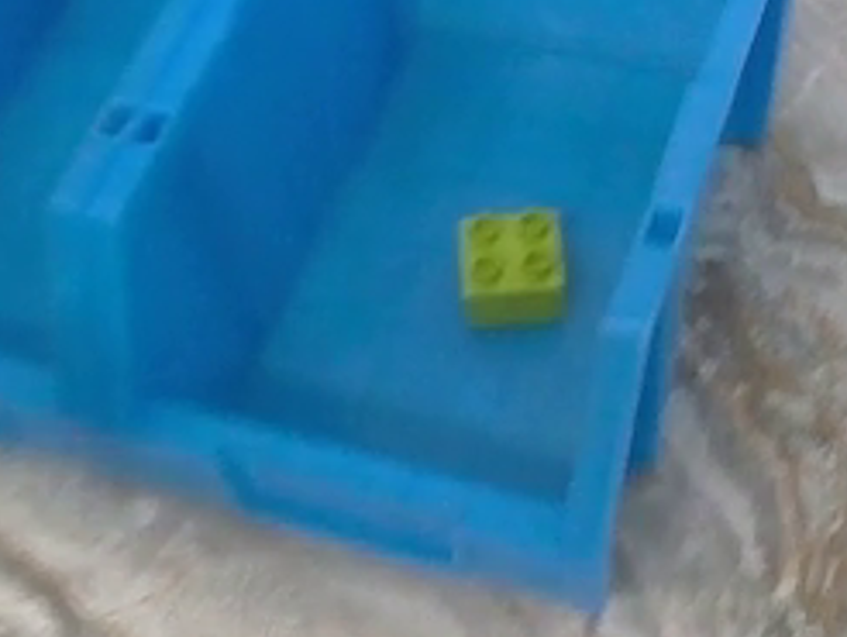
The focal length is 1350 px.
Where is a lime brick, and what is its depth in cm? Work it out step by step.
Position in the image: (514, 263)
Edges: (508, 212), (518, 329)
Apparent size = sqrt((518 - 508)^2 + (329 - 212)^2) = 117 px
Real size ≈ 3.9 cm
Distance from the camera = focal length * real size / apparent size = 1350 * 3.9 / 117 = 45.0 cm
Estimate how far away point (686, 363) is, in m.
0.43
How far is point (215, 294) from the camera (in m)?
0.42
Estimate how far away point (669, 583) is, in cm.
39.8
